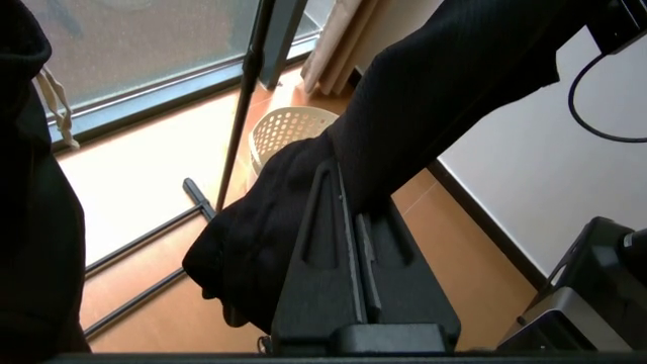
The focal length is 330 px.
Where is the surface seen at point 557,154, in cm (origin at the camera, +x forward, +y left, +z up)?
(127.8, -92.9, 11.4)

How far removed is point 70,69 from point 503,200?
178.5 centimetres

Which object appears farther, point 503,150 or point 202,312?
point 503,150

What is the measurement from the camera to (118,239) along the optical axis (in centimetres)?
104.9

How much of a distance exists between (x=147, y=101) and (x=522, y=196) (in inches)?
64.15

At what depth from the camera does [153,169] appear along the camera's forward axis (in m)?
1.196

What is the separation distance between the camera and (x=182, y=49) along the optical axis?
4.121 feet

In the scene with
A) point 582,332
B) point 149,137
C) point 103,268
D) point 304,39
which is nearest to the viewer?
point 582,332

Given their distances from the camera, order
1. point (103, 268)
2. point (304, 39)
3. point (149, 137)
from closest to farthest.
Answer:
point (103, 268)
point (149, 137)
point (304, 39)

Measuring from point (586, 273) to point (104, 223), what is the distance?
1239 mm

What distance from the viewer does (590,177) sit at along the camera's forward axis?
123.6 centimetres

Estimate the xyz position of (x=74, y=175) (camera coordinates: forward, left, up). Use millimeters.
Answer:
(1087, 826, 26)

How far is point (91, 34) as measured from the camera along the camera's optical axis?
3.180ft

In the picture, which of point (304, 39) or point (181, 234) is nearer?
point (181, 234)

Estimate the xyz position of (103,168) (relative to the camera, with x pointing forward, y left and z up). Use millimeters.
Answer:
(1133, 757, 52)

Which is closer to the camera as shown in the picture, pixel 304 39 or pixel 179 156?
pixel 179 156

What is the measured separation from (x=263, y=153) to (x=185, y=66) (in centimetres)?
48.5

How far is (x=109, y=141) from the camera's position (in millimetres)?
1183

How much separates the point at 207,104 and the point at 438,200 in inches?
46.18

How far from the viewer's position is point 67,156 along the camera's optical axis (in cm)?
110.6

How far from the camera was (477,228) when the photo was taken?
1.639 metres

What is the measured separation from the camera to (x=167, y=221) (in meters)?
1.117

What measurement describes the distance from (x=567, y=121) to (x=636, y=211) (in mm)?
407
